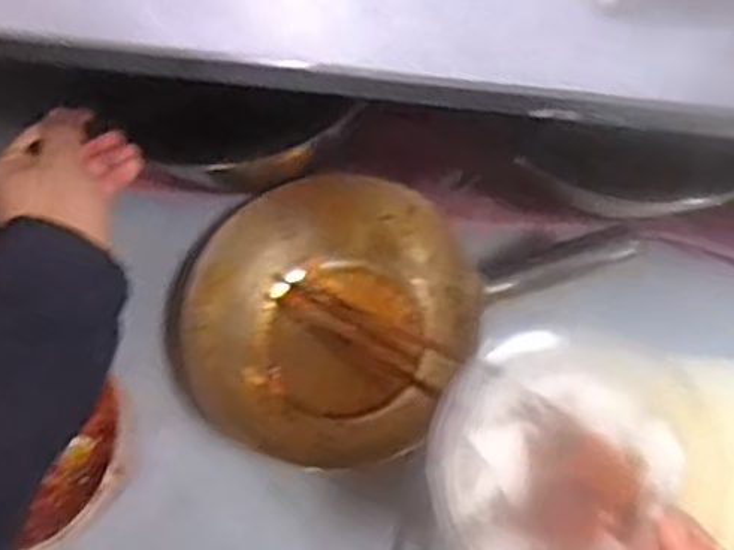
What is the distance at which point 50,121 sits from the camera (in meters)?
0.569

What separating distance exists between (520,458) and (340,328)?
264 millimetres

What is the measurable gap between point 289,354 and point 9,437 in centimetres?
27.9

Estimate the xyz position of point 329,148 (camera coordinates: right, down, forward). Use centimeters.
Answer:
(-2.9, -9.8, 68.0)

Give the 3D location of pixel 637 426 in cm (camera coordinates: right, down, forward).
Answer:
(13.9, 7.8, 44.1)

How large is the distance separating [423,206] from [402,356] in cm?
11.9

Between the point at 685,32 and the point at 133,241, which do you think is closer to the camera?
the point at 685,32

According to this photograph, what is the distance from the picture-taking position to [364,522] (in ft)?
2.170

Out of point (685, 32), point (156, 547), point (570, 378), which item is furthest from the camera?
point (156, 547)

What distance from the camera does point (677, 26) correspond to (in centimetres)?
41.6

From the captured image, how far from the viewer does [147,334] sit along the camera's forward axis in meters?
0.711

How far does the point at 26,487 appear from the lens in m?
0.437

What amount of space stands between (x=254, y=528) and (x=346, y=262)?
22.1cm

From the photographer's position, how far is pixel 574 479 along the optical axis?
0.430 m

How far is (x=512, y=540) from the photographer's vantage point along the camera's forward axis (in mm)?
432

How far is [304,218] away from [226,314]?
97 millimetres

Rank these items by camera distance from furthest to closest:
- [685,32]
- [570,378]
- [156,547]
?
[156,547] > [570,378] > [685,32]

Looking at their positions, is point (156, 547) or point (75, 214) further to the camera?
point (156, 547)

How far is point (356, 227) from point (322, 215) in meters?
0.029

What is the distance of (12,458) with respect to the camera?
423 mm

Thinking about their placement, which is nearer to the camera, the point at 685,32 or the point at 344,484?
the point at 685,32

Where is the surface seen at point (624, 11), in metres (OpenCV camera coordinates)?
(0.120, -0.123, 0.401)

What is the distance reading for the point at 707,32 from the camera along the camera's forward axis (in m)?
0.413
